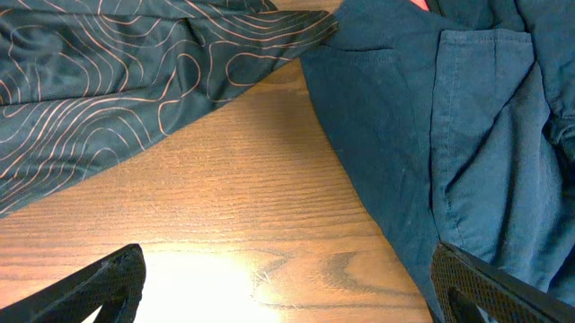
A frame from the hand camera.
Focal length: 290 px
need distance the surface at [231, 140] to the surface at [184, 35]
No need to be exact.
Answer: Approximately 133 millimeters
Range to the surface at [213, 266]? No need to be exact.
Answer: Approximately 295 millimeters
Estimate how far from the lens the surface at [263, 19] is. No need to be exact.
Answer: Approximately 345 millimeters
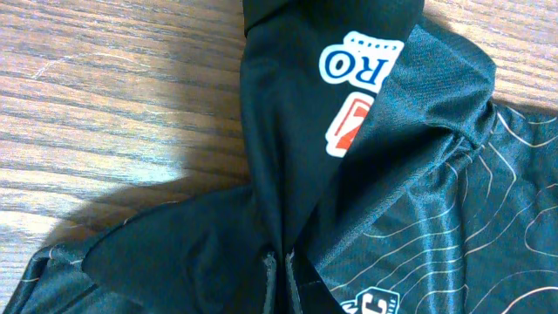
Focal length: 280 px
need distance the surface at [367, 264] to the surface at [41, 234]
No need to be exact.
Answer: Approximately 166 millimeters
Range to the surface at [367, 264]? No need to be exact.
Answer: Approximately 154 millimeters
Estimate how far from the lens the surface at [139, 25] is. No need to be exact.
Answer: Approximately 130 millimeters
